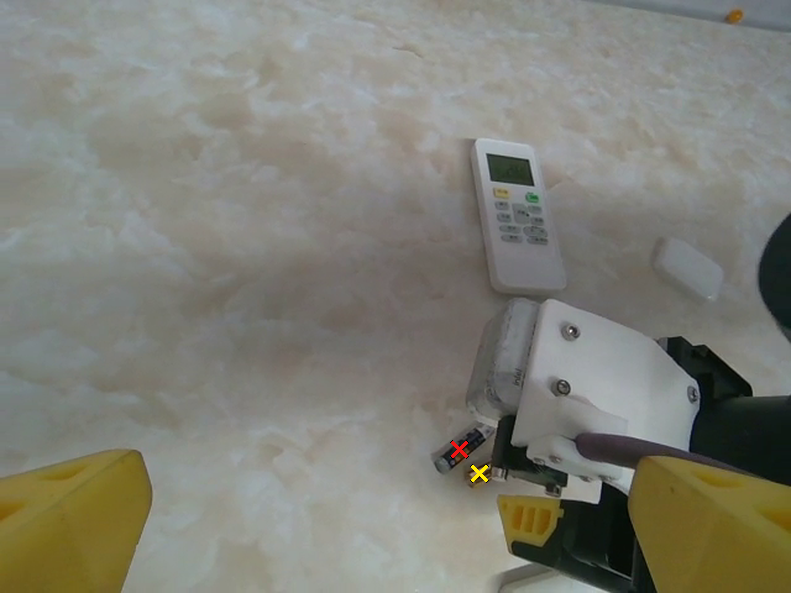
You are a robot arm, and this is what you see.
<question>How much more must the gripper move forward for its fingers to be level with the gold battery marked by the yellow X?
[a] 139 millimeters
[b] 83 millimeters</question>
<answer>a</answer>
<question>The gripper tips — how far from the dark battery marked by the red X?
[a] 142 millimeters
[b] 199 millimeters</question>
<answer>b</answer>
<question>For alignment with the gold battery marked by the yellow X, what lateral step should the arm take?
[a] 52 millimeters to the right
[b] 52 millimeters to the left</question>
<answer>a</answer>
